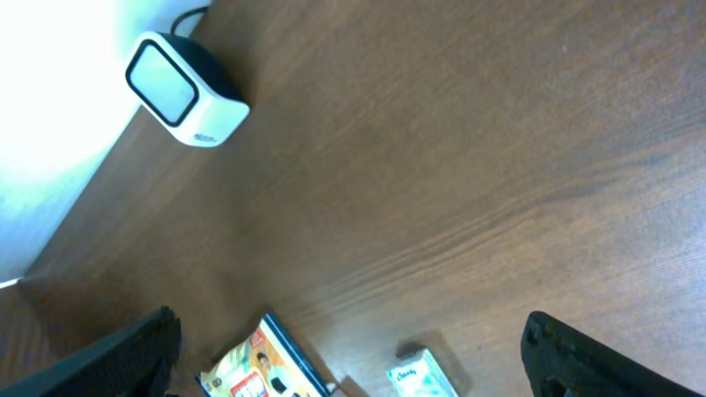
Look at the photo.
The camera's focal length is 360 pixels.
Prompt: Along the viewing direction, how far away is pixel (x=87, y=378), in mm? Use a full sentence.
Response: Seen from the camera, pixel (x=87, y=378) lies at a depth of 63 mm.

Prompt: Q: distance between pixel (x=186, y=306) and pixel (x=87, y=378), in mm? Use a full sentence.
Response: The Euclidean distance from pixel (x=186, y=306) to pixel (x=87, y=378) measures 595 mm.

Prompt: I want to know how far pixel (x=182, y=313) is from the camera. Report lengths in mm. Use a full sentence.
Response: Pixel (x=182, y=313) has a depth from the camera of 604 mm.

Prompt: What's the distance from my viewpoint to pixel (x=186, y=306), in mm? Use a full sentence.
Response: The range from the camera to pixel (x=186, y=306) is 593 mm.

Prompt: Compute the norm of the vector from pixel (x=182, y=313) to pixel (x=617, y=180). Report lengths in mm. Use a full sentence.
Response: The distance from pixel (x=182, y=313) to pixel (x=617, y=180) is 629 mm.

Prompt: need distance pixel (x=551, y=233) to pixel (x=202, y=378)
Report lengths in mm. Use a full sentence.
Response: Pixel (x=551, y=233) and pixel (x=202, y=378) are 570 mm apart.

